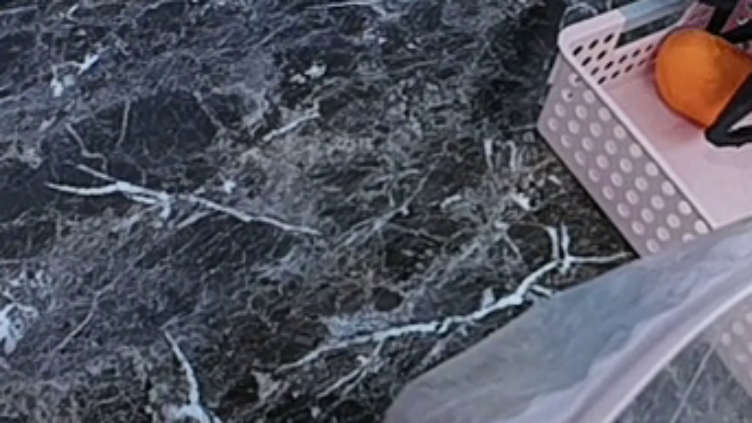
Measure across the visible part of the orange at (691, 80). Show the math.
Actual size ≈ 5.9 cm
Endpoints: (673, 107), (720, 38)
Size in pixels = √((720 − 673)² + (107 − 38)²) = 83 px
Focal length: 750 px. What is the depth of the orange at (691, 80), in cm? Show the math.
Distance from the camera = focal length × actual size / size in pixels = 750 × 5.9 / 83 = 53.3 cm
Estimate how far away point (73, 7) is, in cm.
49.0
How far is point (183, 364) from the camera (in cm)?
37.0
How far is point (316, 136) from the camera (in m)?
0.474
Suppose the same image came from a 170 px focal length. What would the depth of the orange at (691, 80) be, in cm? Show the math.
Distance from the camera = focal length × actual size / size in pixels = 170 × 5.9 / 83 = 12.1 cm
